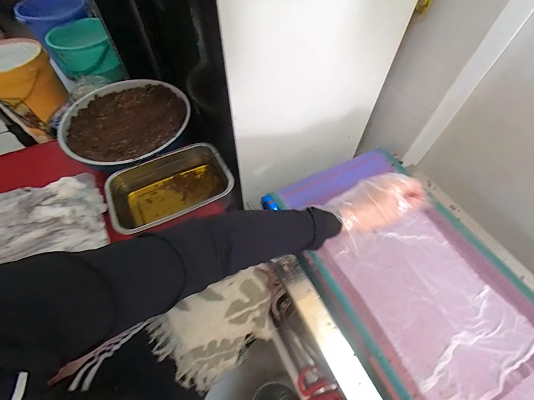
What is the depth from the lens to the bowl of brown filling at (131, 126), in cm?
57.1
